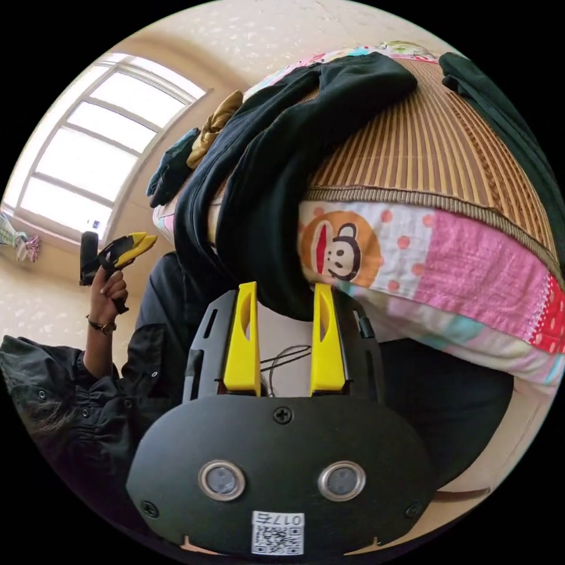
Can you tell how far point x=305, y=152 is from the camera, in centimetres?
~11.1 cm

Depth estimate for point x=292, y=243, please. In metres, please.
~0.141 m

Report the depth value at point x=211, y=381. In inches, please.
~2.3 in

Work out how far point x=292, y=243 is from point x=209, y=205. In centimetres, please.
~15.9 cm

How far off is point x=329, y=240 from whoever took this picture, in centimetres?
~11.9 cm

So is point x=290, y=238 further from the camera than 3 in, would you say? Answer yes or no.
Yes

